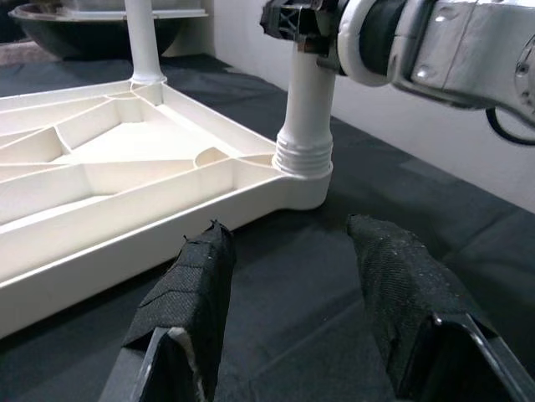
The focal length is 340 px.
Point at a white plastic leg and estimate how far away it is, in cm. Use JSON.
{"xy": [303, 138], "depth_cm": 28.6}
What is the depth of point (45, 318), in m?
0.203
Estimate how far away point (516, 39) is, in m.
0.148
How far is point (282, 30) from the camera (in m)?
0.259
